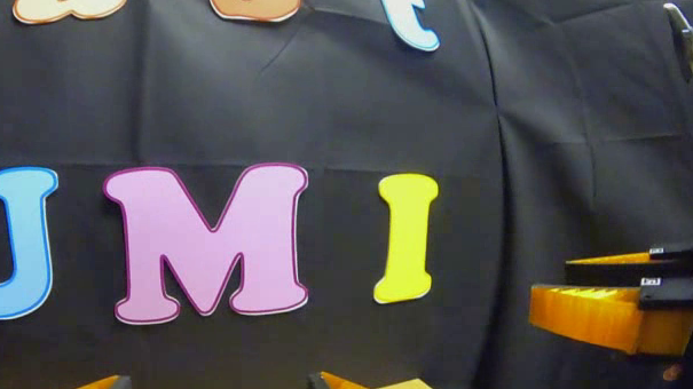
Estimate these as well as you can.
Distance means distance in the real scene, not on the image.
| spatial distance point (382, 158) to point (150, 89) | 0.48 meters |
| point (391, 213) camera distance | 0.78 meters |
| closer one (point (42, 285), point (382, 158)) | point (42, 285) |
